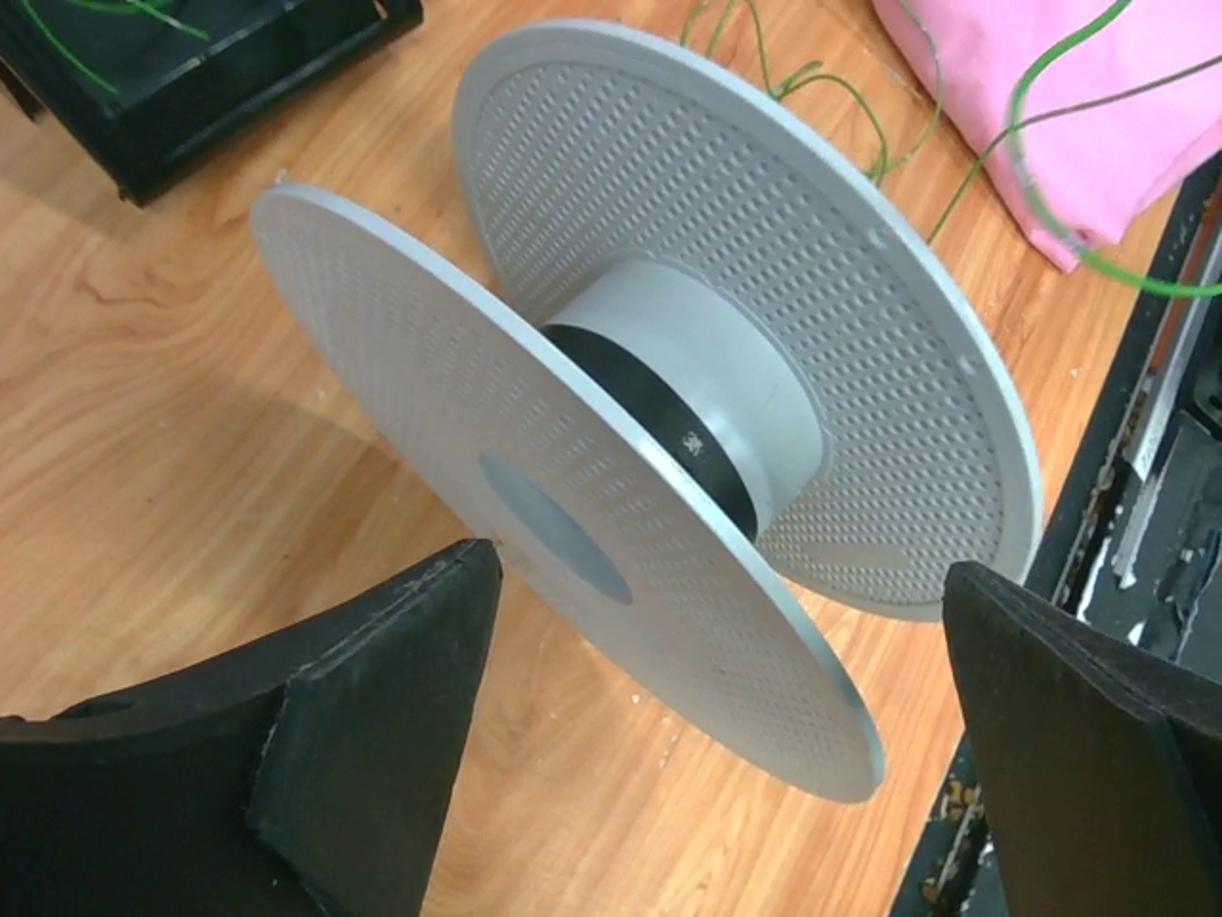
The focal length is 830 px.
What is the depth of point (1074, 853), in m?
0.091
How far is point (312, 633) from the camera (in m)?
0.098
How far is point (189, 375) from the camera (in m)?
0.276
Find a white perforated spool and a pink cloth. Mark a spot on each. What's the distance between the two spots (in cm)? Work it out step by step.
White perforated spool: pixel (632, 157), depth ≈ 18.1 cm
Pink cloth: pixel (1110, 153), depth ≈ 43.0 cm
Offset across the image ≈ 24.3 cm
Depth offset = 43.0 - 18.1 = 24.9 cm
Straight-line distance = sqrt(offset across the image^2 + depth offset^2) = sqrt(24.3^2 + 24.9^2) = 34.8 cm
